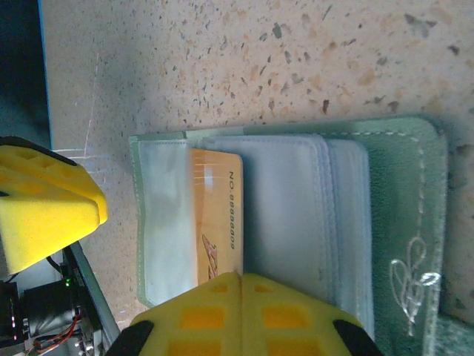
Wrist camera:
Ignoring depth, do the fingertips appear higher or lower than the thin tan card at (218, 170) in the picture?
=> Lower
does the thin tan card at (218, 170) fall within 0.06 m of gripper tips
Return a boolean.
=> True
